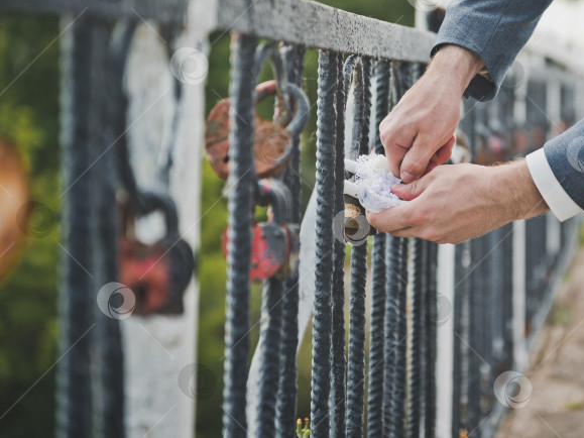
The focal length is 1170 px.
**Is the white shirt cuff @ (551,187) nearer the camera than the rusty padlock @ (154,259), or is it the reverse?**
rusty padlock

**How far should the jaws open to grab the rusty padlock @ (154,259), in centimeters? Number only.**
5.4

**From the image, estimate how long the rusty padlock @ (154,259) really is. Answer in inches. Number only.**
3.5

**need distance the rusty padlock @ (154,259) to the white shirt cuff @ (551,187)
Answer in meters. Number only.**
0.470

